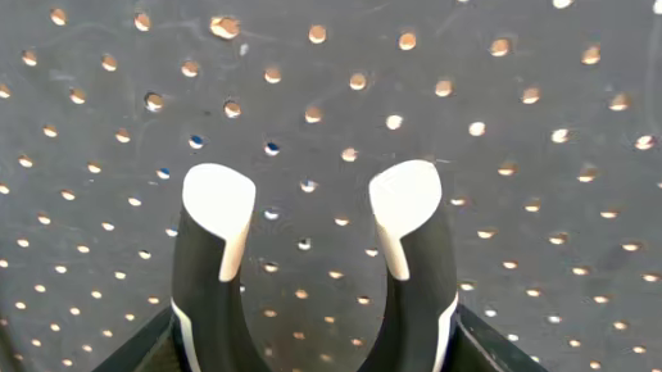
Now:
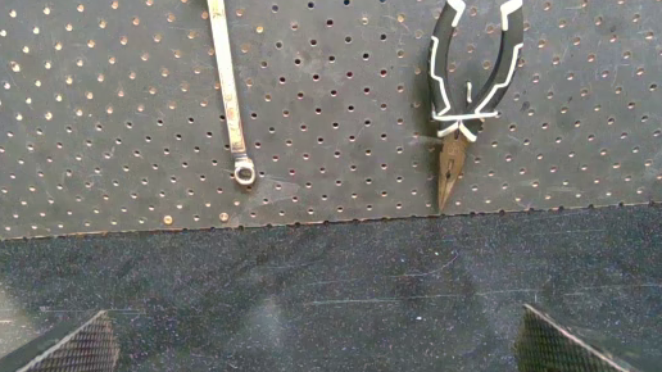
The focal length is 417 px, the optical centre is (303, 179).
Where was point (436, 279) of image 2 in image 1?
out of view
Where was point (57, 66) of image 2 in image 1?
out of view
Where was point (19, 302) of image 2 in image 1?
out of view
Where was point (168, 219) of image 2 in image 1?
out of view
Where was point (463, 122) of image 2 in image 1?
out of view
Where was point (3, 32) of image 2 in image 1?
out of view
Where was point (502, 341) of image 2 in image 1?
out of view
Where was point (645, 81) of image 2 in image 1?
out of view
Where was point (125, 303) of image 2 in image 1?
out of view
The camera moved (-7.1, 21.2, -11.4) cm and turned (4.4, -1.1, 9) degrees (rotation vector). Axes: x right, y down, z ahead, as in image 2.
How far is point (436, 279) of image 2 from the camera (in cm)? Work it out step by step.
Same point in image 1: out of view, so can't triangulate
Depth ≈ 30.9 cm
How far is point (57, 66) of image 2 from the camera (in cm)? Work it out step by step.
Same point in image 1: out of view, so can't triangulate
Depth ≈ 32.5 cm
